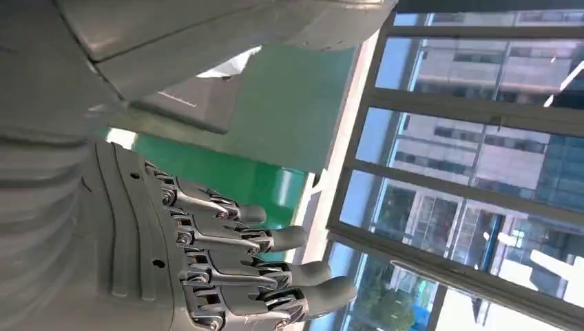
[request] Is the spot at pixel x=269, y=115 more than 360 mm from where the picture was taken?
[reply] yes
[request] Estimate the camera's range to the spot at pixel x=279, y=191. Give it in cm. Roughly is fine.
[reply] 64 cm
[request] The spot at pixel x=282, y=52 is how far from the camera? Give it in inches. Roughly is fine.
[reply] 18 in
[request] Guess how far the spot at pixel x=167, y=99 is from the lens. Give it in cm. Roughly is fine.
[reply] 28 cm
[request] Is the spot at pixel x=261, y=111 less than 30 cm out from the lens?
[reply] no
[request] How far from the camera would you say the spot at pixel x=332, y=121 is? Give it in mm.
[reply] 659 mm
